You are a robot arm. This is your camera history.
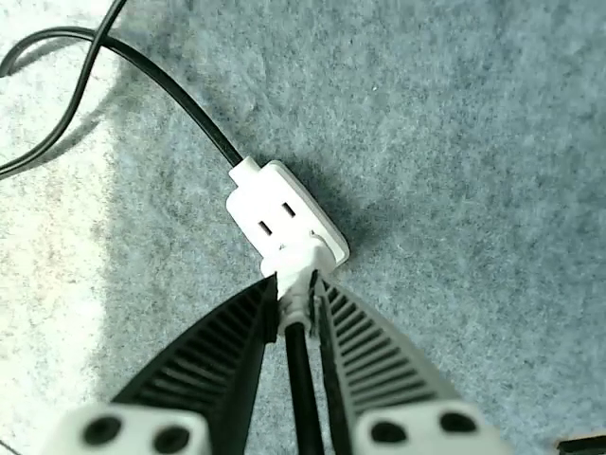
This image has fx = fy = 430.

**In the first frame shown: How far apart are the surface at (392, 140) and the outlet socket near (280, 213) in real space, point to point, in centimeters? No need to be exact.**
5 centimetres

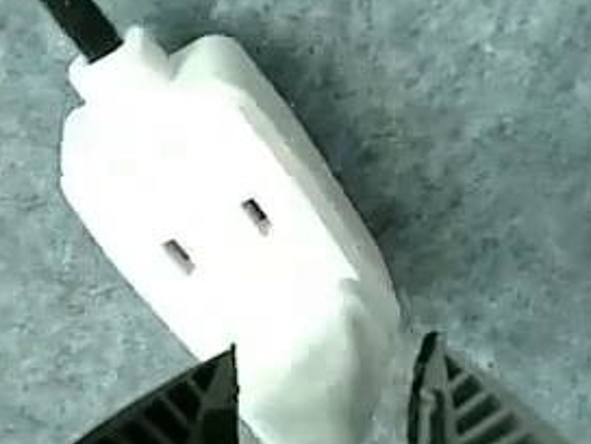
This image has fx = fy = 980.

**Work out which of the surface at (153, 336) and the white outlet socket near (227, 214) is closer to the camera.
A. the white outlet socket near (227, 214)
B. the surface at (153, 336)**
A

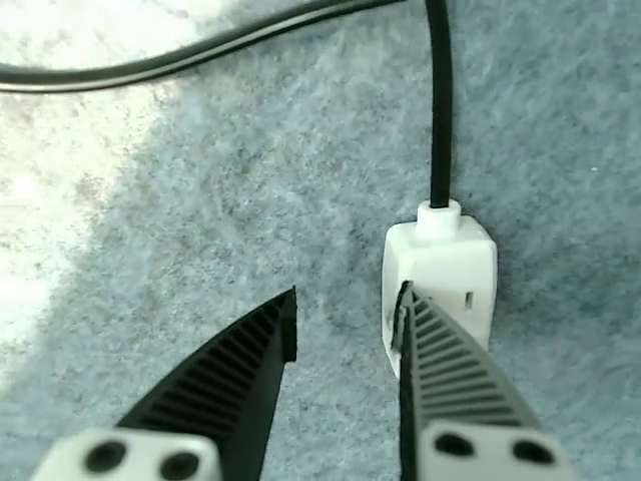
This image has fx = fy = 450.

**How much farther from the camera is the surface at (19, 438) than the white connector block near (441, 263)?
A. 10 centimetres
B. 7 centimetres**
B

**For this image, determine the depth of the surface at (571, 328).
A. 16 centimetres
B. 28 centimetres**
A

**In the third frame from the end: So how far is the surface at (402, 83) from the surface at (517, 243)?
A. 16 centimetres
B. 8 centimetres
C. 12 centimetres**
B

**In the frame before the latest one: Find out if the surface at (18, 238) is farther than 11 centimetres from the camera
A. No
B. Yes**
B

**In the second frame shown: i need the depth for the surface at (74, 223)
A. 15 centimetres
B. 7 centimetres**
A

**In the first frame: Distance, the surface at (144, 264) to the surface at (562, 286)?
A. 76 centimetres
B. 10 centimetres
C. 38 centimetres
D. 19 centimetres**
D

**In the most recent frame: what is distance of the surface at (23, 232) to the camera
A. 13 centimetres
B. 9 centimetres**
A

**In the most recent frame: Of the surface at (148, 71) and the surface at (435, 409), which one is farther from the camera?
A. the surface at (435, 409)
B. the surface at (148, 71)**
B

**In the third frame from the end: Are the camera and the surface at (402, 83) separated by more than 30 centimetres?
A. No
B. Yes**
A

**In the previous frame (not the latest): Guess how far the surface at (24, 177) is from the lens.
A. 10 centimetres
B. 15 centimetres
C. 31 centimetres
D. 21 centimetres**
B

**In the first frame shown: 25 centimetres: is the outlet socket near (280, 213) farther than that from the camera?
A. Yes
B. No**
B

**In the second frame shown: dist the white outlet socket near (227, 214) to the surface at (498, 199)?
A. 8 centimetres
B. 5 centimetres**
B

